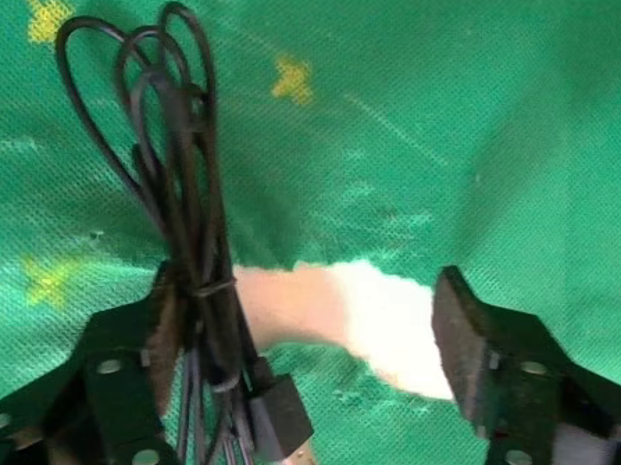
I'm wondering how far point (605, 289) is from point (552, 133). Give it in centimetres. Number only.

5.5

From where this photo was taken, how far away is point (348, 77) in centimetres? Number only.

18.2

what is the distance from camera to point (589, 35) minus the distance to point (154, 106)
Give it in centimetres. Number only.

3.9

